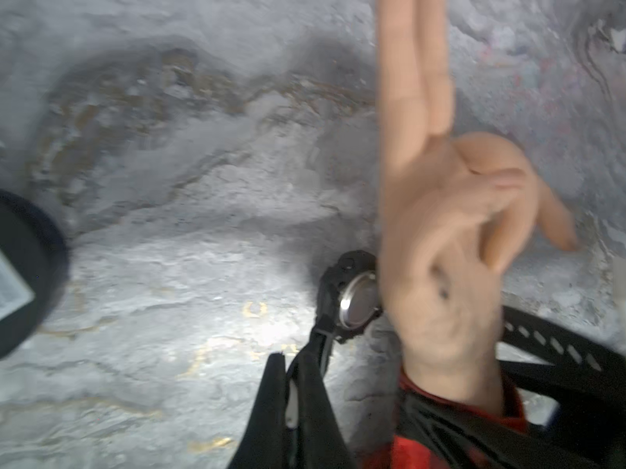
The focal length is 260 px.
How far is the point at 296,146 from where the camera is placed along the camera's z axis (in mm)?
164

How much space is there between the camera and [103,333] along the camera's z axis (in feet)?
0.477

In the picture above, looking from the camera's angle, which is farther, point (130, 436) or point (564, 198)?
point (564, 198)

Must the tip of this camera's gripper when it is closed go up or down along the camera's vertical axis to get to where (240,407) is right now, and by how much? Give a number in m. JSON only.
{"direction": "down", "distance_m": 0.063}

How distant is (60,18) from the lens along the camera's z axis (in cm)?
11.6

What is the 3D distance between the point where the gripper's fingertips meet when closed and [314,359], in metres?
0.010

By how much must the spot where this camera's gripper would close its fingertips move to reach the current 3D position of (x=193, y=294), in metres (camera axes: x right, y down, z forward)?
(-0.067, -0.012, 0.061)

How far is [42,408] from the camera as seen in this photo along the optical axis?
14.1 centimetres

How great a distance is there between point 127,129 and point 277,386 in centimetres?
14.2

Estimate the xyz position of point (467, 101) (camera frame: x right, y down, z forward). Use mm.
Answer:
(113, -93, 199)

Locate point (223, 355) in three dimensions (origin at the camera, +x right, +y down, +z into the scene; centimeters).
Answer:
(-5.9, 7.3, 17.0)

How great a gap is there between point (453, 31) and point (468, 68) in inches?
1.04

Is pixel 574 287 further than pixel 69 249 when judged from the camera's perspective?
Yes

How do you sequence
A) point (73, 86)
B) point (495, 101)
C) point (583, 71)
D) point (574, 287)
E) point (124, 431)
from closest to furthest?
point (73, 86) → point (124, 431) → point (495, 101) → point (583, 71) → point (574, 287)

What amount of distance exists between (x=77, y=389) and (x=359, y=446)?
0.654ft

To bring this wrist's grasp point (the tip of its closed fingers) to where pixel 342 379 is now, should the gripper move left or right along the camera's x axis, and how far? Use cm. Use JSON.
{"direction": "right", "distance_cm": 2.8}

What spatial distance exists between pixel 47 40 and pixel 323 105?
0.483 feet

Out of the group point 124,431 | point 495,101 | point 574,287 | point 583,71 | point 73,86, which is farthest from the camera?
point 574,287

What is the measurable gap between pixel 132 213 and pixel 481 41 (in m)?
0.260

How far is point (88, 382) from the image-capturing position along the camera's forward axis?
0.147 meters

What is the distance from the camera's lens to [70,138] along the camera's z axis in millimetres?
126

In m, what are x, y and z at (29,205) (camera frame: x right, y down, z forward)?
(-0.141, -0.013, 0.119)

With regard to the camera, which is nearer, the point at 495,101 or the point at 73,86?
the point at 73,86

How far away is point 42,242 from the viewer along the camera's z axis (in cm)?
11.4

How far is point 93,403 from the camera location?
15.0 cm

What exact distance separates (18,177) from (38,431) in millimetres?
134

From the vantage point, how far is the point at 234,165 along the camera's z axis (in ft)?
0.505
